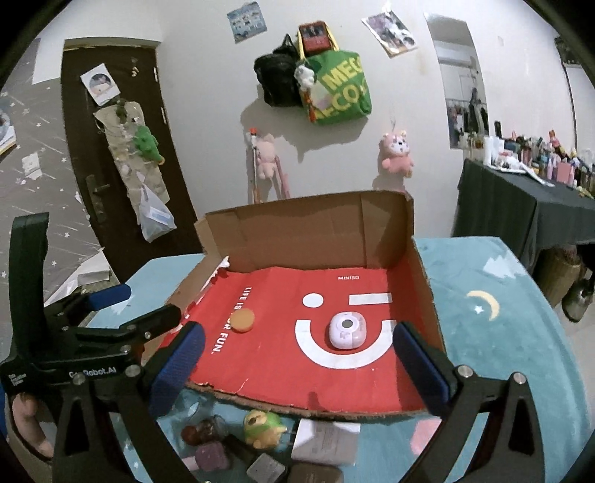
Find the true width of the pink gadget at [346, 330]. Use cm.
4.6
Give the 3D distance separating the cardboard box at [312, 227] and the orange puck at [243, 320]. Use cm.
18.2
